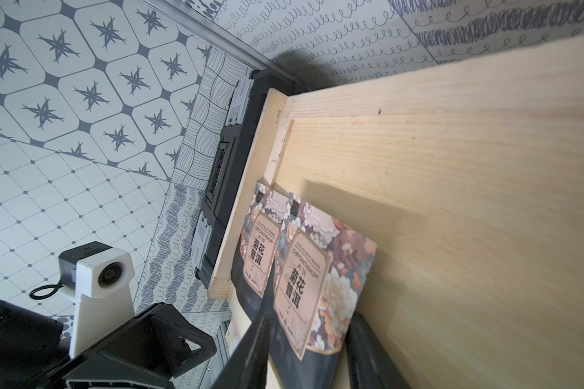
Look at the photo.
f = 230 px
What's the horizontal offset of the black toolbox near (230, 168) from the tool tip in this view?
Lining my fingers up with the black toolbox near (230, 168) takes a sideways move of 14.0 cm to the left.
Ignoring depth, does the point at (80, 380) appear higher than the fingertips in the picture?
No.
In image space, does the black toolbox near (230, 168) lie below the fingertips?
No.
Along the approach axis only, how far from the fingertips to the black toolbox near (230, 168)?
Depth-wise, along the approach, the black toolbox near (230, 168) lies in front of the fingers by 32.9 cm.
